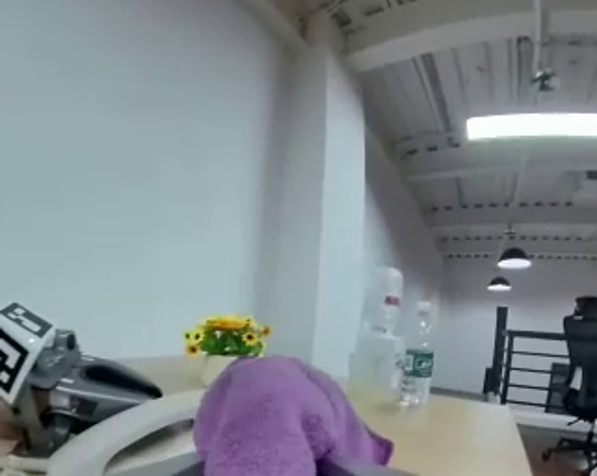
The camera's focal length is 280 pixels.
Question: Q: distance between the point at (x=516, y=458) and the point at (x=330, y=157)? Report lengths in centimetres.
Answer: 146.2 cm

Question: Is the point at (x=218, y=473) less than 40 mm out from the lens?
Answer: no

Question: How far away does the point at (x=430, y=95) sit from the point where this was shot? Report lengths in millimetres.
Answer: 2604 mm

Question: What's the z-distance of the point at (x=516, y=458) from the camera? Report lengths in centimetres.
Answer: 26.4 cm

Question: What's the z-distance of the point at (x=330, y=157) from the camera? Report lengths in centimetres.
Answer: 153.1 cm

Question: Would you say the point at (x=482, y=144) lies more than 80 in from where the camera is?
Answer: yes

